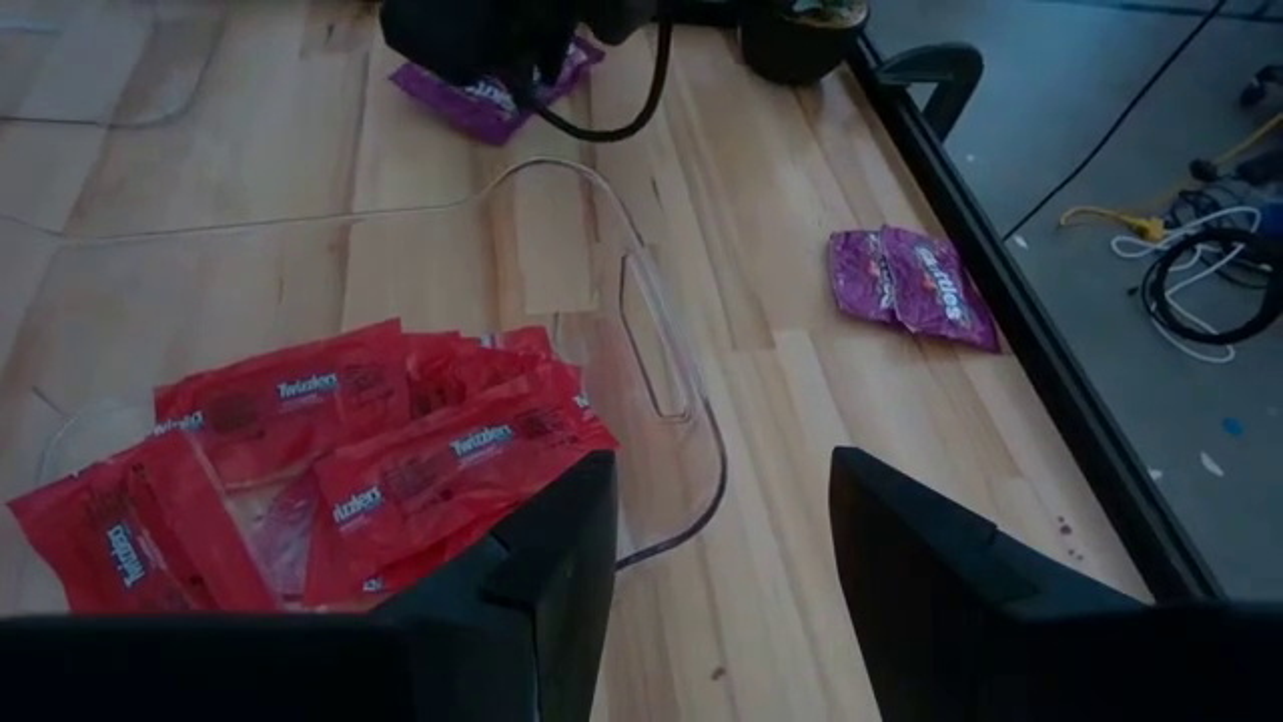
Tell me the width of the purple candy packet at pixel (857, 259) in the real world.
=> Roughly 3.8 centimeters.
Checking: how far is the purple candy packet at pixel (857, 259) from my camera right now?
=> Around 40.9 centimeters.
